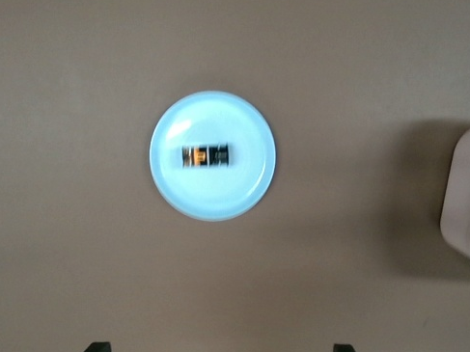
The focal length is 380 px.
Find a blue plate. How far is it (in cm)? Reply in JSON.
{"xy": [220, 192], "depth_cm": 57.5}
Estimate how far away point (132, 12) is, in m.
0.521
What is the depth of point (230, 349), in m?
0.638
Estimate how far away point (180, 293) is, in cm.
61.3
